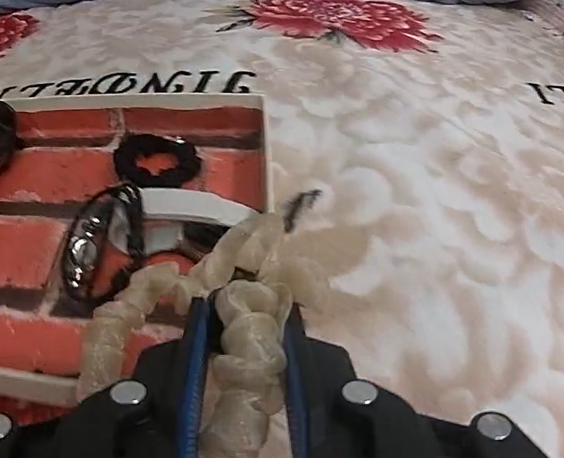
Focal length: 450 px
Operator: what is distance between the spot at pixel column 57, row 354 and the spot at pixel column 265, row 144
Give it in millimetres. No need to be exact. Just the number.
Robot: 183
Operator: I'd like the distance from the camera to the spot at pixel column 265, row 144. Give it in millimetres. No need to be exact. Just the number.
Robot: 291
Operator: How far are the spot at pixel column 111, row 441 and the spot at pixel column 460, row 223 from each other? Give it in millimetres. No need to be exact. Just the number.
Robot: 258
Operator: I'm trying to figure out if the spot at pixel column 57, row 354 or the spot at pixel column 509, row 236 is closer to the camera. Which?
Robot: spot at pixel column 57, row 354
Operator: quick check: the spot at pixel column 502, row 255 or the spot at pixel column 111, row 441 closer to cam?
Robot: spot at pixel column 111, row 441
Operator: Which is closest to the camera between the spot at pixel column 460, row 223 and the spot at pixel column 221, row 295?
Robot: spot at pixel column 221, row 295
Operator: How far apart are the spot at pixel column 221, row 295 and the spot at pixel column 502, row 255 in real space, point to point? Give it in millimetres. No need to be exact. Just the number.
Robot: 206
